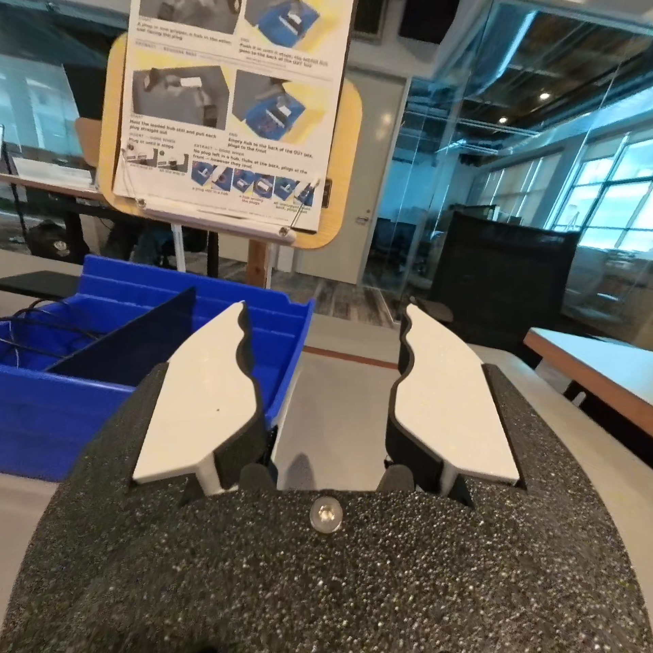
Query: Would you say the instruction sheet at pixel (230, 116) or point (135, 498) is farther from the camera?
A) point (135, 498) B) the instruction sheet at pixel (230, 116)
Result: B) the instruction sheet at pixel (230, 116)
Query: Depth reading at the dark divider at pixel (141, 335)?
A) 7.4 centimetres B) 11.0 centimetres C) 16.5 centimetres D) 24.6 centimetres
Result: D) 24.6 centimetres
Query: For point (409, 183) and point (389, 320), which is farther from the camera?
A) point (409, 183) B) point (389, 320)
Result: A) point (409, 183)
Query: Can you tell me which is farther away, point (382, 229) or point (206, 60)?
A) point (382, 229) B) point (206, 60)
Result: A) point (382, 229)
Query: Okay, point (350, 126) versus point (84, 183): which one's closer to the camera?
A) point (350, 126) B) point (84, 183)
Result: A) point (350, 126)
